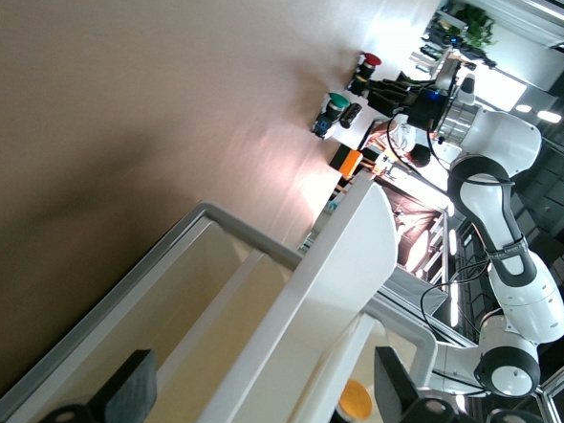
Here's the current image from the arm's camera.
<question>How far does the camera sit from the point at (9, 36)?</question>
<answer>Approximately 15.6 cm</answer>
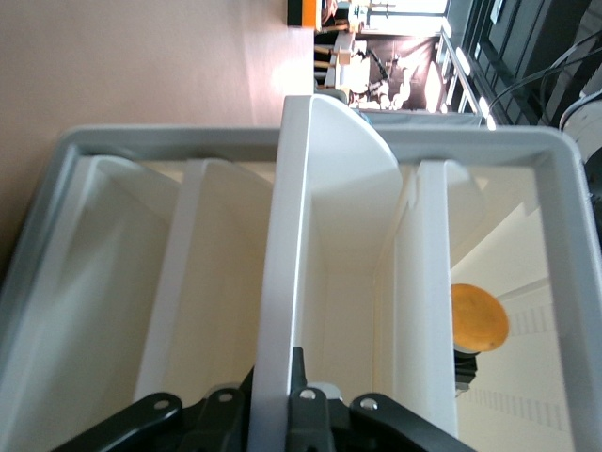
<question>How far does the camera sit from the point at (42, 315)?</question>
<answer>Approximately 18.8 cm</answer>
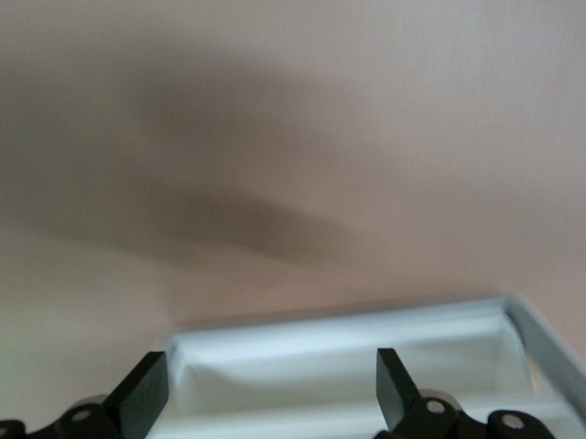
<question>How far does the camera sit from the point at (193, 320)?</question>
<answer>Approximately 29.8 cm</answer>
